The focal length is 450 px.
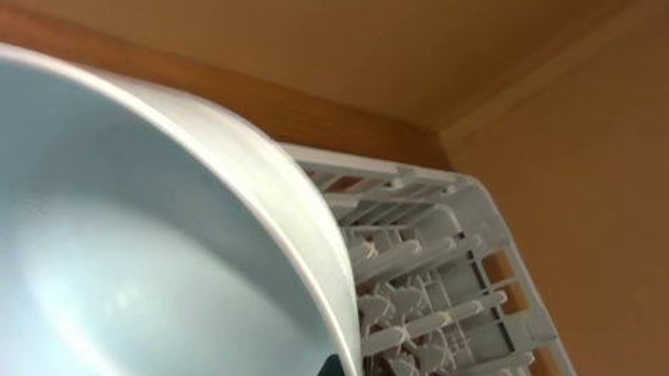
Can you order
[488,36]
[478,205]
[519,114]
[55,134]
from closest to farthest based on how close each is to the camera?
[55,134] < [478,205] < [488,36] < [519,114]

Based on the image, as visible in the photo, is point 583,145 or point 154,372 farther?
point 583,145

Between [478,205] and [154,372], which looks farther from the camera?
[478,205]

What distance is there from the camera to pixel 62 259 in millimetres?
130

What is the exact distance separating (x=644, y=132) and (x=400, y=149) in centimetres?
28.3

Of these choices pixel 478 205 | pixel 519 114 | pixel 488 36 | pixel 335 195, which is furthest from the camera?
pixel 519 114

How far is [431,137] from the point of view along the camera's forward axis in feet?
2.13

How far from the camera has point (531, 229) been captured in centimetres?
58.1

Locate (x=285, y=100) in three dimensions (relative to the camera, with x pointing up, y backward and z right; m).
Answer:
(0.084, -0.447, -0.047)

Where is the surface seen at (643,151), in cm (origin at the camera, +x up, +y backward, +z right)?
(4.3, -50.7, 35.8)

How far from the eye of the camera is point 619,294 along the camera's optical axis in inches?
20.16

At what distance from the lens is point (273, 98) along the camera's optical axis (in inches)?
17.16

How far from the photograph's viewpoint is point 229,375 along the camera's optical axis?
13.6cm

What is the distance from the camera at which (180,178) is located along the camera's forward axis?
0.12 meters

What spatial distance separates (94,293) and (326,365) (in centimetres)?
8.5

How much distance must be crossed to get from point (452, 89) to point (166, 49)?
35.5 centimetres

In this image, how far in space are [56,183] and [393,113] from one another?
0.49m

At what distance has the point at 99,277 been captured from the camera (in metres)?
0.13

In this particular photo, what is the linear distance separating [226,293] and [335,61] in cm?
34.9

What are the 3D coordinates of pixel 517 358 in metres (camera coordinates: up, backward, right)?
(-0.153, -0.389, 0.164)

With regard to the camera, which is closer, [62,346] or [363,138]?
[62,346]

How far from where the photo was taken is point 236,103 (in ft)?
1.29

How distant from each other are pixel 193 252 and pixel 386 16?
1.106ft
